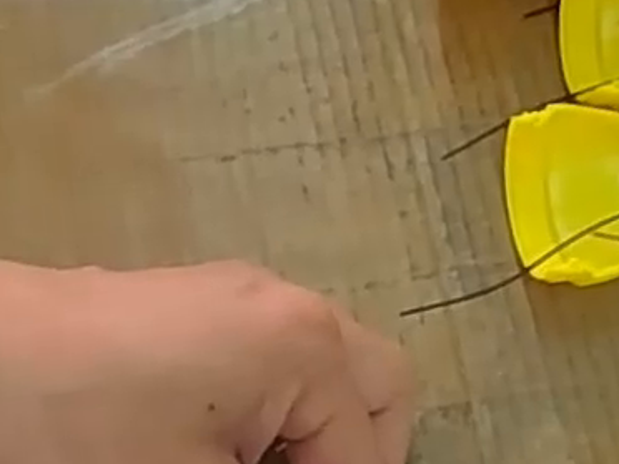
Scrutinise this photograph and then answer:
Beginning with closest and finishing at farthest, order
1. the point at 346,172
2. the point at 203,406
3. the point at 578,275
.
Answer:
the point at 203,406
the point at 578,275
the point at 346,172

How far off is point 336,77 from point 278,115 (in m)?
0.021

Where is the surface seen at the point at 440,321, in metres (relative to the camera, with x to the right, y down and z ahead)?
(0.037, 0.025, 0.300)

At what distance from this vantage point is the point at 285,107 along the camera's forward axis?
0.327 metres

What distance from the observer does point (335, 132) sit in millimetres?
323

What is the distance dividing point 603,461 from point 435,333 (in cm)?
5.7

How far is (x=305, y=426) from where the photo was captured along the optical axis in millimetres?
227

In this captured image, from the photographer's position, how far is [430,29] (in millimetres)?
334

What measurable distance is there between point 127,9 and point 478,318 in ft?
0.469

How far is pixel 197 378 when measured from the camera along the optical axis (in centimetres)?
21.1

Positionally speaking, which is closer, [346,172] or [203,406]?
[203,406]

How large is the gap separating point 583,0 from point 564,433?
0.414ft

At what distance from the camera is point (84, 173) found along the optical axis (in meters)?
0.323

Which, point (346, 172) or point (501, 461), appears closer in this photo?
point (501, 461)

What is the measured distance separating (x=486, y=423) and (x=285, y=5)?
142 mm

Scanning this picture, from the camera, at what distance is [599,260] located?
274 millimetres

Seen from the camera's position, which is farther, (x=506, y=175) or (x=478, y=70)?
(x=478, y=70)

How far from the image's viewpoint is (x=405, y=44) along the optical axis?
333mm

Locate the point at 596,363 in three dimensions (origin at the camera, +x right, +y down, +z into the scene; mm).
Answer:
(79, 36, 293)

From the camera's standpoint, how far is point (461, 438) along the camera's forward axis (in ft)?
0.944

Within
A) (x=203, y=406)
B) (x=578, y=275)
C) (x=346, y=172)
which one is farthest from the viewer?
(x=346, y=172)

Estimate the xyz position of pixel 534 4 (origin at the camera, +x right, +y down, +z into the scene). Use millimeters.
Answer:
(70, -71, 334)

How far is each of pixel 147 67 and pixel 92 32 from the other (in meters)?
0.020
